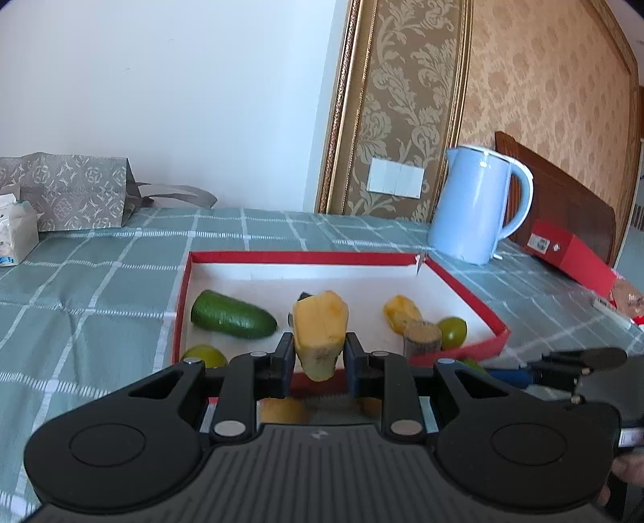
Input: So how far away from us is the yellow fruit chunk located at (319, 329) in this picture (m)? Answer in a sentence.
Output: The distance from the camera to the yellow fruit chunk located at (319, 329) is 0.138m.
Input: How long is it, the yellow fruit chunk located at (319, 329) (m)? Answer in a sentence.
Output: Measured end to end, the yellow fruit chunk located at (319, 329) is approximately 0.042m.
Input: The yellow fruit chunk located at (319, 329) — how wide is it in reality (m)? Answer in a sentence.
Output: The yellow fruit chunk located at (319, 329) measures 0.024m across.
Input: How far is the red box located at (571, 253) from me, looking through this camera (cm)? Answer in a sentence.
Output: Measured from the camera, the red box located at (571, 253) is 55.3cm away.
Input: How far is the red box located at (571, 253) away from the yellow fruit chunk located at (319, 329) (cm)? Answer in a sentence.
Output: Between the red box located at (571, 253) and the yellow fruit chunk located at (319, 329), the distance is 75.6cm.
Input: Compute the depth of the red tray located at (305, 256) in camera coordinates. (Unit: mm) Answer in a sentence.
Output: From the lens, the red tray located at (305, 256) is about 365mm away.
